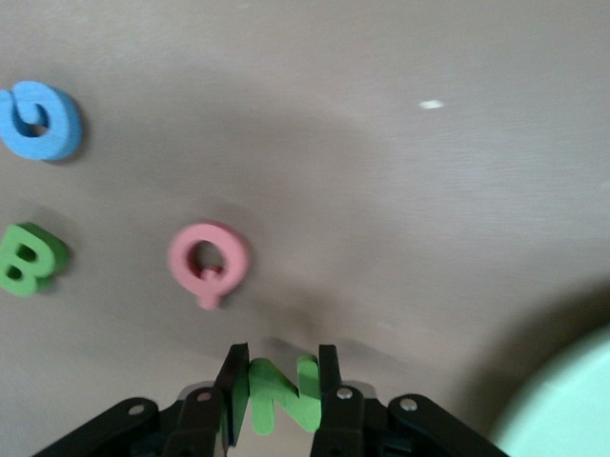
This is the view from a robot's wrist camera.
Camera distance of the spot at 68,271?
17.1 cm.
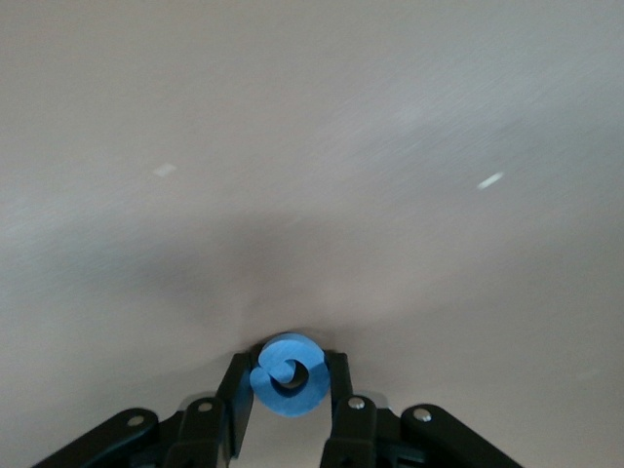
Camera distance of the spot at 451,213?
15.8 cm.
